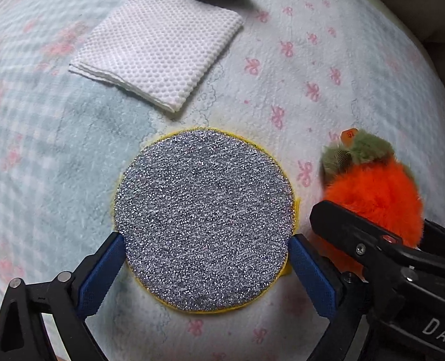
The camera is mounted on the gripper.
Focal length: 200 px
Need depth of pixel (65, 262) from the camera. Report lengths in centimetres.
10
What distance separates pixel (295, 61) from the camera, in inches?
5
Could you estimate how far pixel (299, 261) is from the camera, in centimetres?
9
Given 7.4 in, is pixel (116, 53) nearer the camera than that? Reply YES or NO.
YES
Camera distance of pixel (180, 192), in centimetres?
10
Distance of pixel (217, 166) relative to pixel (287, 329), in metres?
0.13
